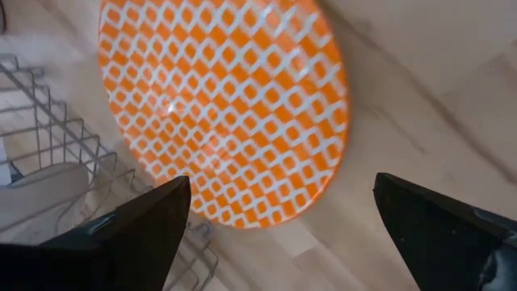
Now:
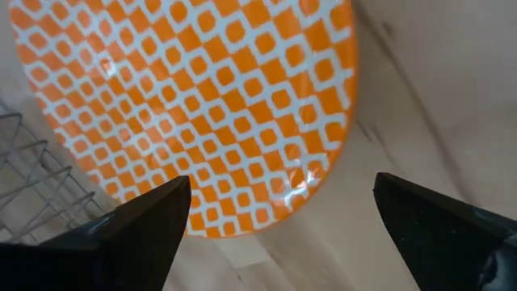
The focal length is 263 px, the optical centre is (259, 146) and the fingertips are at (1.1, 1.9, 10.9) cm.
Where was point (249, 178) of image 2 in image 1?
[285, 170]
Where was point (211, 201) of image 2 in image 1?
[259, 196]
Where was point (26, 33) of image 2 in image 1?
[113, 93]
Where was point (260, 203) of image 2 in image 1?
[297, 189]
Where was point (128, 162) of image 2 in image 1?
[192, 175]
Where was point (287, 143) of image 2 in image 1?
[309, 133]
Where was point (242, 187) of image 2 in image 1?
[281, 179]
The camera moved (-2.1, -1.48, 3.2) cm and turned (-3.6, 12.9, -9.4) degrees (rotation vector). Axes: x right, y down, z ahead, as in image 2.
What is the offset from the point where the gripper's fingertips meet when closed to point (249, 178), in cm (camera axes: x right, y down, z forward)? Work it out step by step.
Same point in image 1: (285, 170)
Lens distortion: small
Corrected for the turn = (285, 170) rotated by (3.6, -12.9, 9.4) degrees = (223, 153)
Shift in x = 223 - 249 = -26 px
Pixels from centre = 223 - 259 = -36 px
Depth = (focal length * move right - pixels from centre * move ahead) / shift = (263 * (-2.1) - (-36) * 3.2) / (-26) = (-552.3 - (-115.2)) / (-26) = -437.1 / (-26) = 16.8 cm
Right of the camera = (x - centre x) * depth / focal length = (249 - 259) * 16.8 / 263 = -0.6 cm
Down from the camera = (y - centre y) * depth / focal length = (178 - 146) * 16.8 / 263 = 2.0 cm
Offset = (right, down, depth) - fingertips = (-0.6, 2.0, 16.8) - (1.1, 1.9, 10.9) = (-1.7, 0.1, 5.9) cm
Would closing now pinch that exact spot? no
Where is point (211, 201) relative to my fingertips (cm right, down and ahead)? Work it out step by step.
Same point in image 1: (259, 196)
Lens distortion: small
Corrected for the turn = (259, 196) rotated by (3.6, -12.9, 9.4) degrees = (192, 175)
Shift in y = 175 - 201 = -26 px
Pixels from centre = 175 - 146 = 29 px
Depth = (focal length * move down - pixels from centre * move ahead) / shift = (263 * (-1.48) - 29 * 3.2) / (-26) = (-389.24 - 92.8) / (-26) = -482.04 / (-26) = 18.5 cm
Right of the camera = (x - centre x) * depth / focal length = (211 - 259) * 18.5 / 263 = -3.4 cm
Down from the camera = (y - centre y) * depth / focal length = (201 - 146) * 18.5 / 263 = 3.9 cm
Offset = (right, down, depth) - fingertips = (-3.4, 3.9, 18.5) - (1.1, 1.9, 10.9) = (-4.5, 2.0, 7.6) cm
Would closing now pinch that exact spot? no
